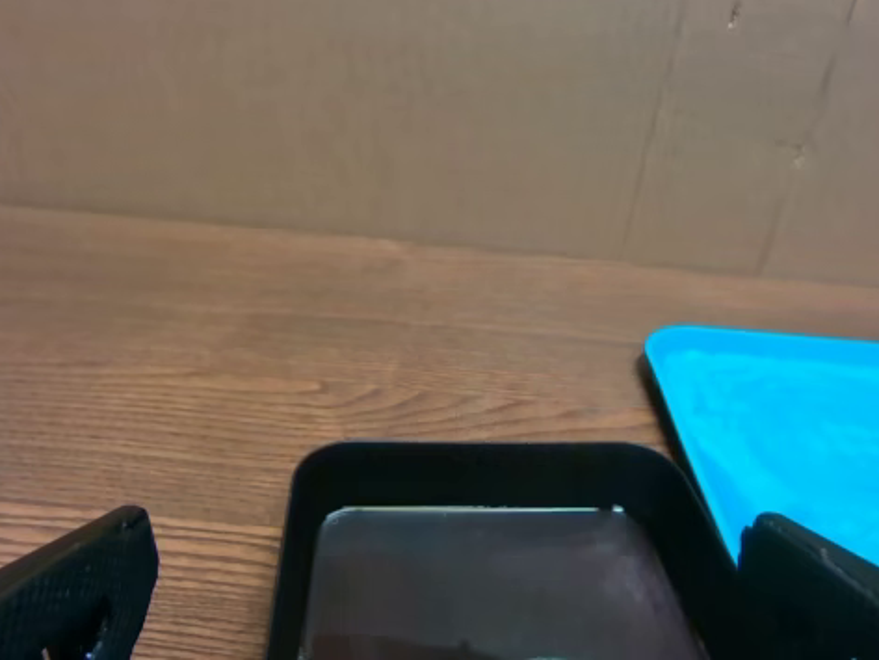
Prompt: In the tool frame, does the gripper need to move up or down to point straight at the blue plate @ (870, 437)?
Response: down

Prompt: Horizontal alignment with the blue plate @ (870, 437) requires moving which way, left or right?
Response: right

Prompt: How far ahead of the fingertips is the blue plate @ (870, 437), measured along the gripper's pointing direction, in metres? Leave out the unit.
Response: 0.253

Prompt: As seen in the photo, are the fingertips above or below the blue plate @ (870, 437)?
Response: below

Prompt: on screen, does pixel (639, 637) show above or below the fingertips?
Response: below

